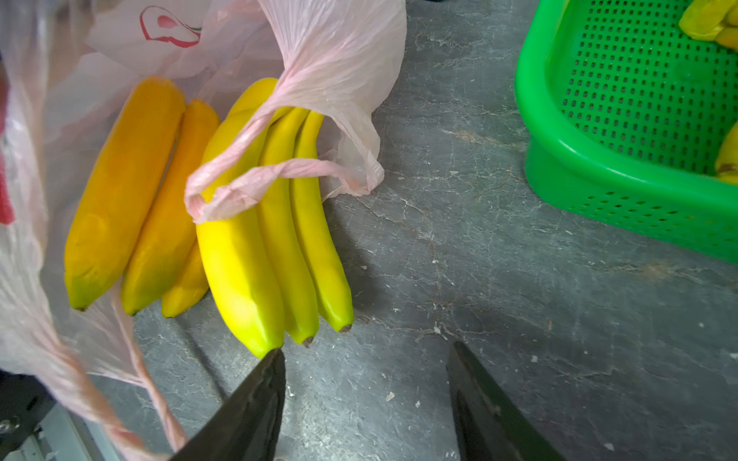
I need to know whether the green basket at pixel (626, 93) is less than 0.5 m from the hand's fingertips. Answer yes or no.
Yes.

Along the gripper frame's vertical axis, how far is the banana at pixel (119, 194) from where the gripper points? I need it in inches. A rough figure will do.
1 in up.

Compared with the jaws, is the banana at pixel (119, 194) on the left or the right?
Left.

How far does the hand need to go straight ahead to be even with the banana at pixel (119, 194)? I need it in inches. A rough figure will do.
Roughly 4 in.

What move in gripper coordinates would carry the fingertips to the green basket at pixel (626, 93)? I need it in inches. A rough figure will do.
9 in to the right / 3 in up / 7 in forward.

